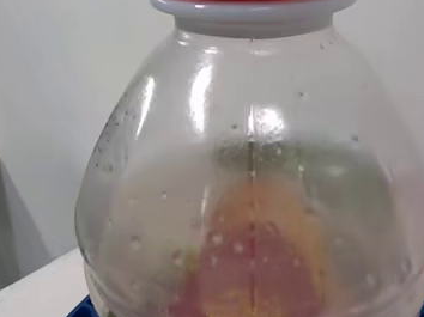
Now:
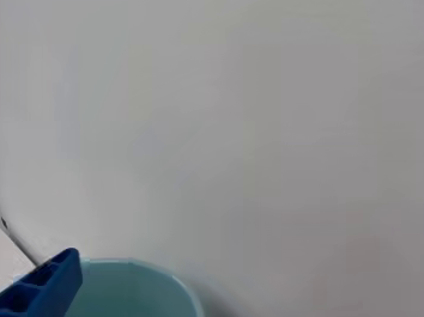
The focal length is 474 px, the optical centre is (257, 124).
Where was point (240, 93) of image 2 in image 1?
[371, 11]
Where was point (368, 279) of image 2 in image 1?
out of view
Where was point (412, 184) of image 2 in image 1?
out of view
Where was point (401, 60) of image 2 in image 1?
out of view
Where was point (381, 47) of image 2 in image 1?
out of view
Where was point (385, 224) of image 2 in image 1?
out of view
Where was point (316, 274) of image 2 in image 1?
out of view
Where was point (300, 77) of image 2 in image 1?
out of view
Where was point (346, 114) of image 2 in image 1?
out of view
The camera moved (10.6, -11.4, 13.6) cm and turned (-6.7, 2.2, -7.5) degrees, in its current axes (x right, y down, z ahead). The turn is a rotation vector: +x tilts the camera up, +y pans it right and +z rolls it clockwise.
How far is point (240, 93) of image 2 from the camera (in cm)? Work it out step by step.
Match in image 1: (371, 11)
Lens distortion: small
With the camera's turn undone = (371, 11) rotated by (6.7, -2.2, 7.5) degrees = (373, -33)
Shift in x = 373 − 240 = 133 px
Pixels from centre = 373 − 257 = 116 px
Depth = (focal length × move right − pixels from centre × move ahead) / shift = (474 × 10.6 − 116 × 13.6) / 133 = (5024.4 − 1577.6) / 133 = 3446.8 / 133 = 25.9 cm
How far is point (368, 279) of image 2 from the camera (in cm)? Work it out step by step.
Match in image 1: out of view, so can't triangulate
Depth by eye ≈ 22.7 cm
